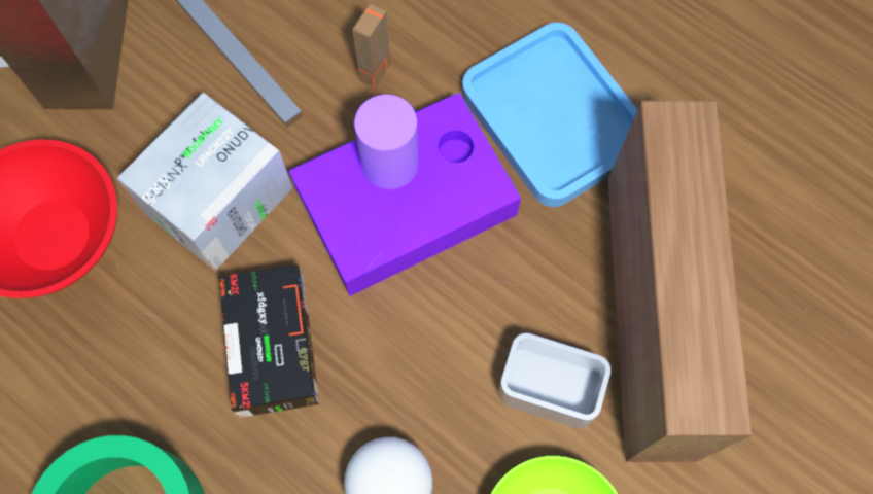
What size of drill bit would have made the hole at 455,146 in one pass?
26 mm
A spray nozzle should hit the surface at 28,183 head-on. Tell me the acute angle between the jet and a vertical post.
47 degrees
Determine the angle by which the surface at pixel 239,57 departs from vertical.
90 degrees
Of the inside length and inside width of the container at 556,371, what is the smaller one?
38 mm
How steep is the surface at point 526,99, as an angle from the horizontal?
0 degrees
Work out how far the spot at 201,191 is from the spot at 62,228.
134 mm
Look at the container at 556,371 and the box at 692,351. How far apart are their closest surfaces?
13 mm
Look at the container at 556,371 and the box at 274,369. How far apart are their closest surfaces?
124 mm
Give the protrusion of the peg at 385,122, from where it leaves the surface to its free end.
64 mm
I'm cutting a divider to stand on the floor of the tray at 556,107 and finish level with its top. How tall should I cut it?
9 mm
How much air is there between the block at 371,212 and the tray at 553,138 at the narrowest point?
10 mm
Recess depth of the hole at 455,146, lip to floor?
16 mm
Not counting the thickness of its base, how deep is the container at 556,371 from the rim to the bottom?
33 mm
